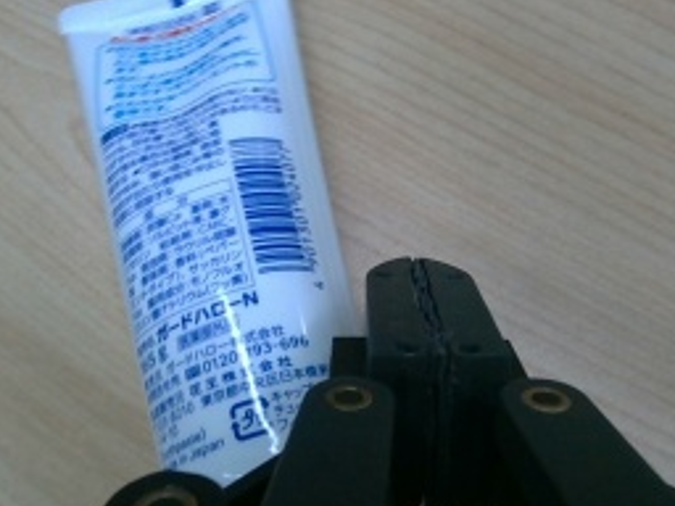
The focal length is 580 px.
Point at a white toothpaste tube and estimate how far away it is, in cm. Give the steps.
Pixel: (185, 56)
Endpoints: (117, 247), (327, 199)
Apparent size = √((327 − 117)² + (247 − 199)²) = 215 px
Physical size ≈ 4.9 cm
Depth = focal length × physical size ÷ apparent size = 580 × 4.9 ÷ 215 = 13.2 cm
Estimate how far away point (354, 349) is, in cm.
9.1
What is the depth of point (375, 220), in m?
0.14
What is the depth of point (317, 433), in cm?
6.5
